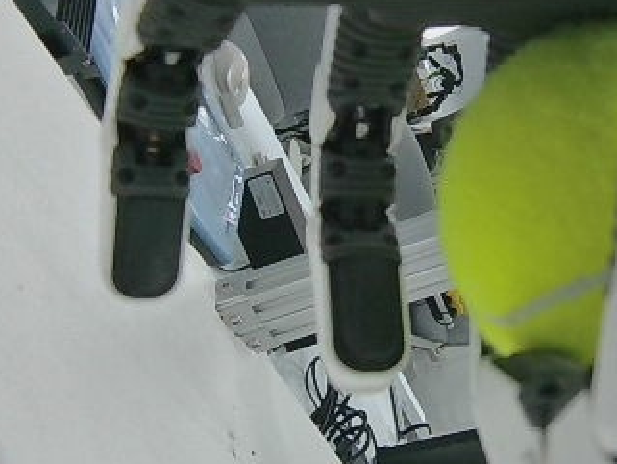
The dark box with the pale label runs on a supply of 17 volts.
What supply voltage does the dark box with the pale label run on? It runs on 17 volts.
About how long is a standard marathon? A standard marathon is about 42.2 kilometres long.
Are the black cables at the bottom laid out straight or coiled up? Coiled up
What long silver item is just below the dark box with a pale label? A metal rail
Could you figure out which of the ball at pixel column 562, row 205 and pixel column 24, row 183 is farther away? pixel column 24, row 183
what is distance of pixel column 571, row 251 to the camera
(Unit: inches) about 3.9 inches
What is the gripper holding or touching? A tennis ball
